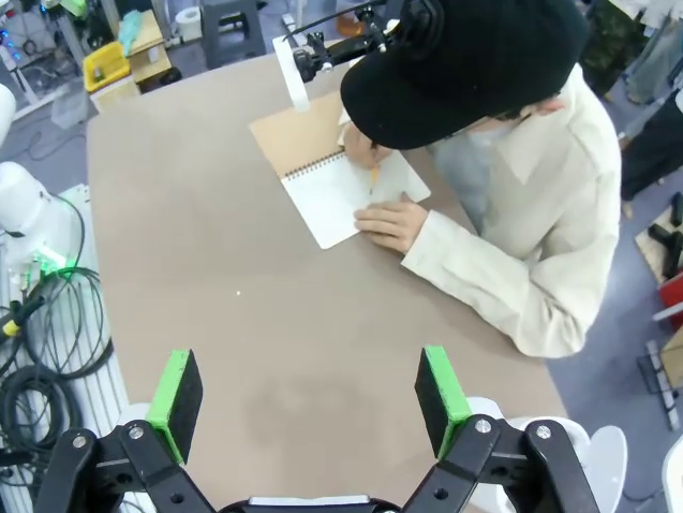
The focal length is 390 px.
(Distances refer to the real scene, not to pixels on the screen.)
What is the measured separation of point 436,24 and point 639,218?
223.6 centimetres

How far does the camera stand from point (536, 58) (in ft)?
0.915

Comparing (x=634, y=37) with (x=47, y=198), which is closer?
(x=47, y=198)

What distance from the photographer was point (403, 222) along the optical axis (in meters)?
0.551

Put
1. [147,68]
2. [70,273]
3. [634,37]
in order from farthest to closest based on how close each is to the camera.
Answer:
[147,68], [634,37], [70,273]

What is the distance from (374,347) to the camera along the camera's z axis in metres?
0.528

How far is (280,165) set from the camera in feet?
2.064

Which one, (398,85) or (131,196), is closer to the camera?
(398,85)

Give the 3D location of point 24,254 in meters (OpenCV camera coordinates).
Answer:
(-0.622, -0.007, 0.580)

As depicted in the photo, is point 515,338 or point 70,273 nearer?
point 515,338

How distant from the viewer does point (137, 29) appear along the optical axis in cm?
153.1

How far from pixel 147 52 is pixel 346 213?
5.684ft

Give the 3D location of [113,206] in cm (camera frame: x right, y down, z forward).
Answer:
(-39.0, -8.7, 58.2)

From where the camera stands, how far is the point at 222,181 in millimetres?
613

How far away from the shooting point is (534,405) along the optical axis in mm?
509

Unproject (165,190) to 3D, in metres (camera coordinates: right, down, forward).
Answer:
(-0.294, -0.111, 0.600)

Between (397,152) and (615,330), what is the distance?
1576 millimetres

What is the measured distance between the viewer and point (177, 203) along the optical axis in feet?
1.945

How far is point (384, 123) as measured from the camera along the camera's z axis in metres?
0.399

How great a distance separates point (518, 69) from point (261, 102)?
515 mm

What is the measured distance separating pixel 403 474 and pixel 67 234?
0.758m

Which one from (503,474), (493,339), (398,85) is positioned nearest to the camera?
(503,474)

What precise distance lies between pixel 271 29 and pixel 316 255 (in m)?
2.046
